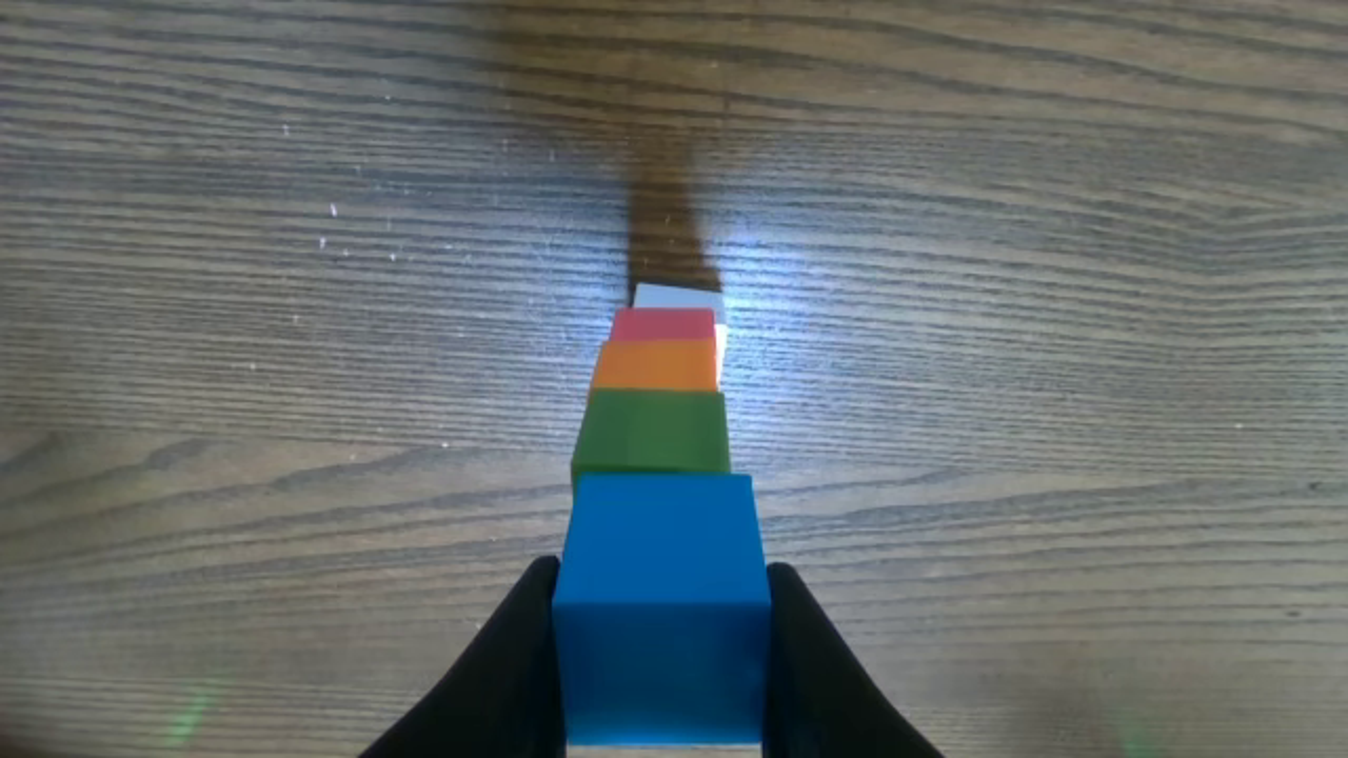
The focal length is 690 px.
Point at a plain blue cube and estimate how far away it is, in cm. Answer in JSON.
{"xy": [662, 607], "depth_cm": 7.8}
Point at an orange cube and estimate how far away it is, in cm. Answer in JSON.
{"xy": [666, 365], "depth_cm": 13.7}
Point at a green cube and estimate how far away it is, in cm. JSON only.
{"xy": [653, 430], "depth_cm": 11.5}
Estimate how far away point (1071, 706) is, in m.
0.284
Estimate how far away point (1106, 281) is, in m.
0.201
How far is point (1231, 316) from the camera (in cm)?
20.6
